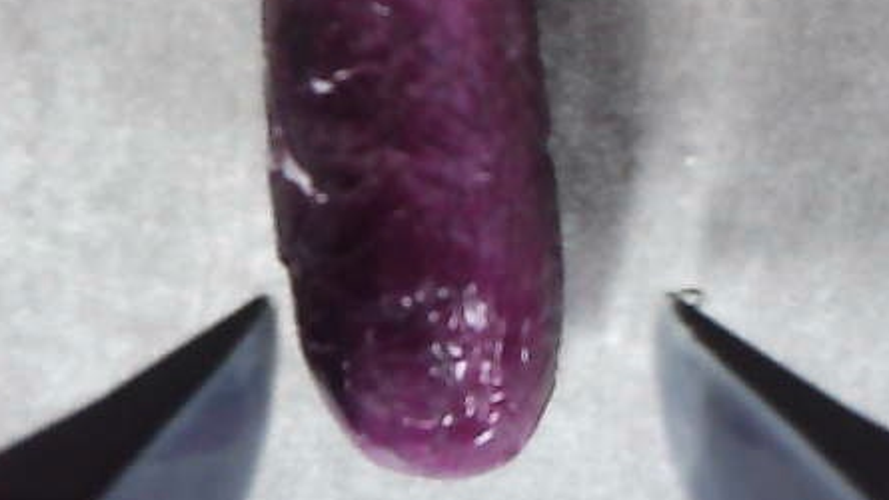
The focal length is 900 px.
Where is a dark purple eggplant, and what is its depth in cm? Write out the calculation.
Position in the image: (406, 101)
Endpoints: (269, 77), (538, 60)
Apparent span = √((538 - 269)² + (77 - 60)²) = 270 px
Actual span ≈ 4.0 cm
Distance = focal length · actual span / apparent span = 900 · 4.0 / 270 = 13.3 cm
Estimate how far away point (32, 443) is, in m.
0.087
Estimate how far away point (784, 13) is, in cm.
14.3
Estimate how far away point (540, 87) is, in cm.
13.9
